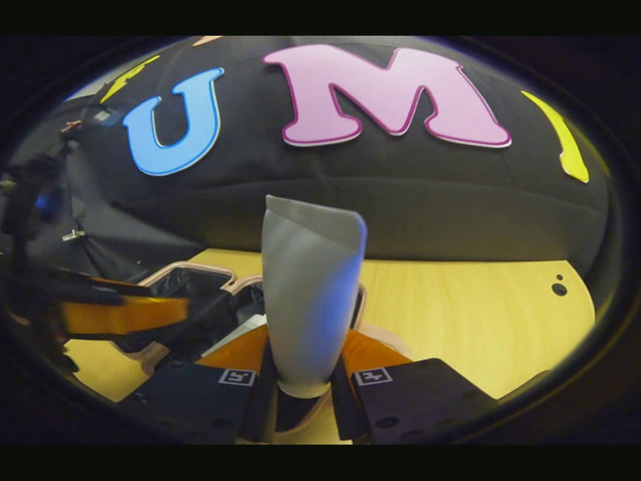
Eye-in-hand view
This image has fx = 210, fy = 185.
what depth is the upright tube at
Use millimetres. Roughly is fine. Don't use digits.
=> sixty-nine millimetres
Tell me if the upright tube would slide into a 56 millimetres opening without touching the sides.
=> yep
